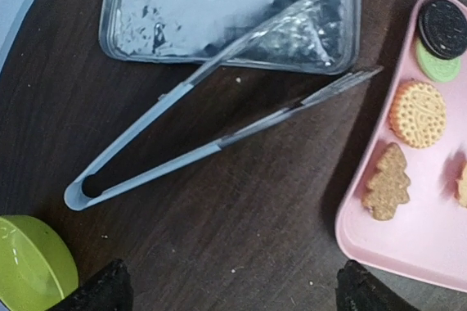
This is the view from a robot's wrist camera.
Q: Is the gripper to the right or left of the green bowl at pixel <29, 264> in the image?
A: right
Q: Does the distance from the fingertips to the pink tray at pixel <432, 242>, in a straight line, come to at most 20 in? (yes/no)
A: yes
